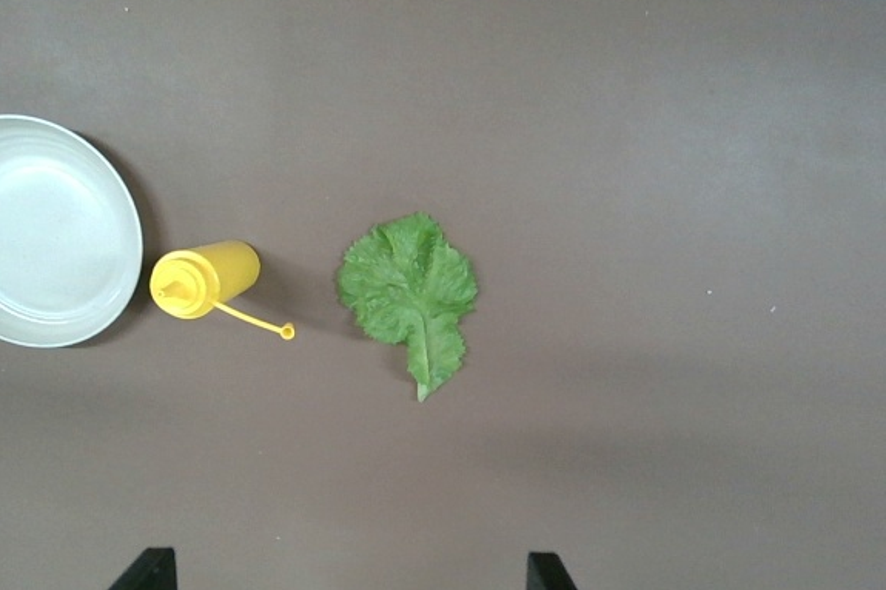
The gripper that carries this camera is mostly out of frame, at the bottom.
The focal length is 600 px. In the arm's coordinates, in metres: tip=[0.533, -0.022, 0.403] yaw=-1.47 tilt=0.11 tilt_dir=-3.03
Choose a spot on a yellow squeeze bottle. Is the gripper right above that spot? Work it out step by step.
Yellow squeeze bottle: pixel (193, 281)
Going straight down, the gripper lands at: (379, 321)
Error right in the picture ~ -0.121 m
Error up in the picture ~ 0.052 m
Picture right, in the arm's axes = (cos(yaw), sin(yaw)) = (cos(-1.47), sin(-1.47)) = (0.101, -0.995)
Picture up, in the arm's axes = (-sin(yaw), cos(yaw)) = (0.995, 0.101)
Move = error right * picture right + error up * picture up = -0.121 * (0.101, -0.995) + 0.052 * (0.995, 0.101) = (0.040, 0.126) m
Goal = tip + move = (0.533, -0.022) + (0.040, 0.126) = (0.573, 0.104) m
Distance to move = sqrt(0.040**2 + 0.126**2) = 0.132 m
Lined up (within 0.02 m)? 0.132 >= 0.02, so no
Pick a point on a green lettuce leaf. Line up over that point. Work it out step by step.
Green lettuce leaf: pixel (409, 285)
Going straight down, the gripper lands at: (379, 321)
Error right in the picture ~ 0.027 m
Error up in the picture ~ 0.030 m
Picture right, in the arm's axes = (cos(yaw), sin(yaw)) = (cos(-1.47), sin(-1.47)) = (0.101, -0.995)
Picture up, in the arm's axes = (-sin(yaw), cos(yaw)) = (0.995, 0.101)
Move = error right * picture right + error up * picture up = 0.027 * (0.101, -0.995) + 0.030 * (0.995, 0.101) = (0.033, -0.024) m
Goal = tip + move = (0.533, -0.022) + (0.033, -0.024) = (0.566, -0.046) m
Distance to move = sqrt(0.033**2 + (-0.024)**2) = 0.041 m
Lined up before the move (within 0.02 m)? 0.041 >= 0.02, so no
